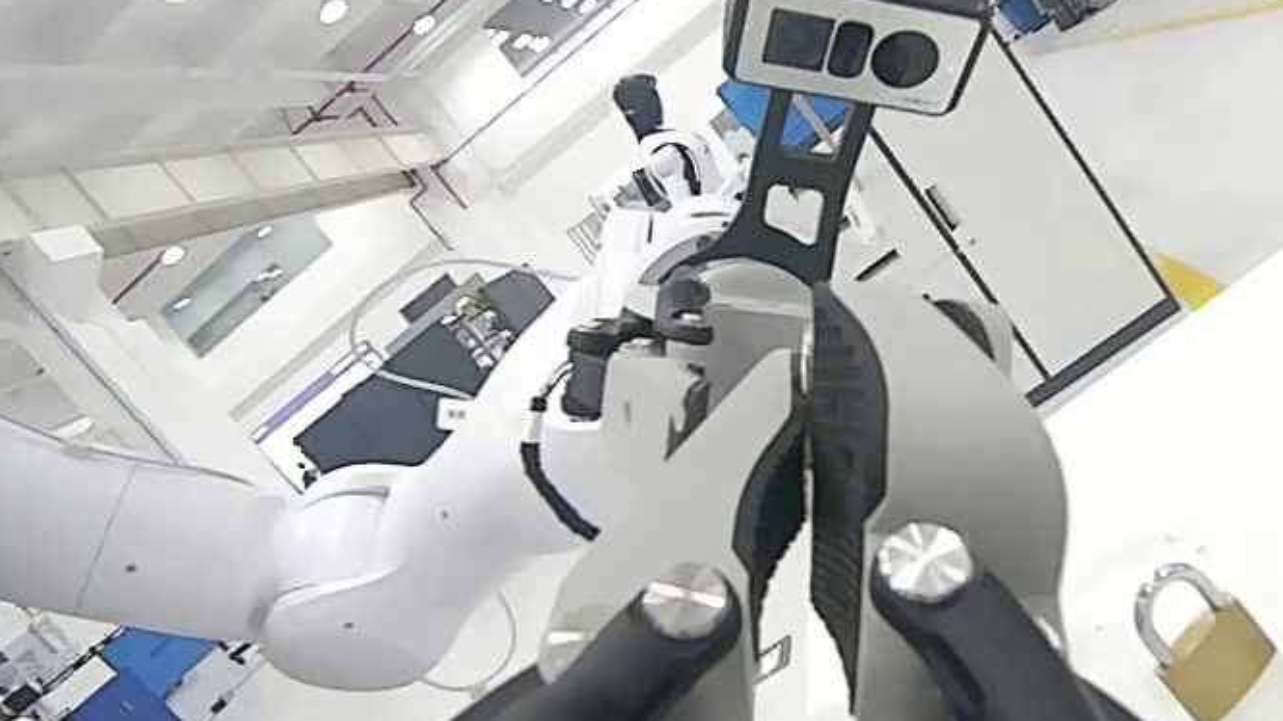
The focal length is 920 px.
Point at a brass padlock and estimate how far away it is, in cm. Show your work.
Position in the image: (1202, 642)
Opposite edges: (1158, 674), (1234, 598)
Size in pixels = √((1234 − 1158)² + (674 − 598)²) = 107 px
Actual size ≈ 4.3 cm
Distance = focal length × actual size ÷ size in pixels = 920 × 4.3 ÷ 107 = 37.0 cm
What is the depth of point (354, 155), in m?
6.616
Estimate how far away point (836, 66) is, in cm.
24.5
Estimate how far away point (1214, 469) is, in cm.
49.4
